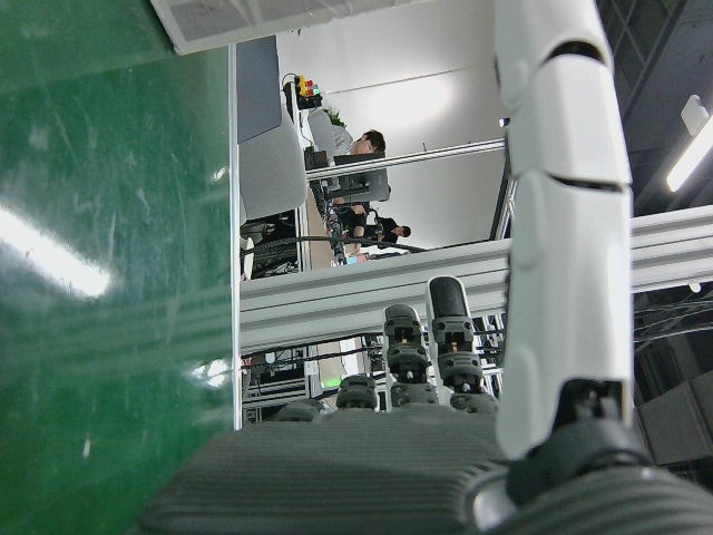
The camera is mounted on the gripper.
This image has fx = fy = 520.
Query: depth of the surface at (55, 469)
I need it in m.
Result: about 0.131 meters
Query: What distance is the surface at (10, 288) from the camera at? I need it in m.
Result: about 0.125 meters
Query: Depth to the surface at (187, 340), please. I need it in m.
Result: about 0.241 meters
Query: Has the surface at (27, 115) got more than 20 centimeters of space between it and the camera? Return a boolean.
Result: false
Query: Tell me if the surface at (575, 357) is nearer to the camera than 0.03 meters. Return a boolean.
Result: false
